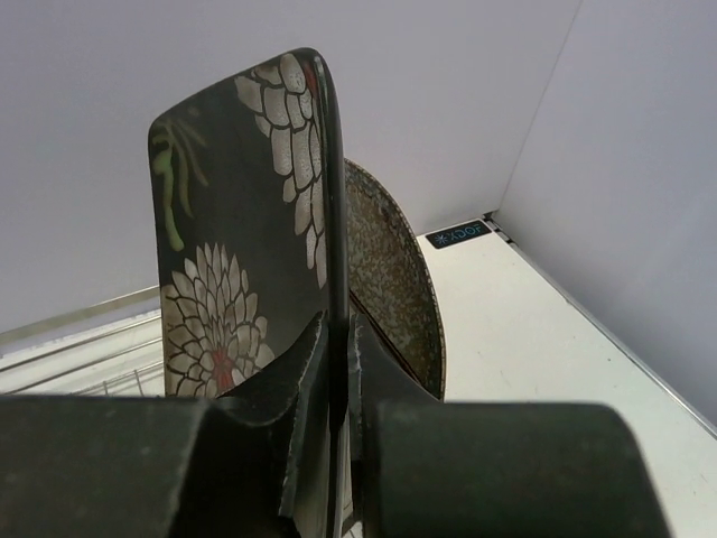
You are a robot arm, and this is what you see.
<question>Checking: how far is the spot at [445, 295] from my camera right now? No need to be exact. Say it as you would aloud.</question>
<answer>Fifty-nine centimetres.</answer>
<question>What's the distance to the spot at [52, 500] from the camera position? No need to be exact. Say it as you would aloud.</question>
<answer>Three centimetres.</answer>
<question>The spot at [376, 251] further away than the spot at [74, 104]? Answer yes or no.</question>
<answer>No.</answer>
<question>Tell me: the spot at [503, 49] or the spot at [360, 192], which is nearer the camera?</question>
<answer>The spot at [360, 192].</answer>
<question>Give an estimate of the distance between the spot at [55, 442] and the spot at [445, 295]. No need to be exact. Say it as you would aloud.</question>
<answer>Fifty-eight centimetres.</answer>
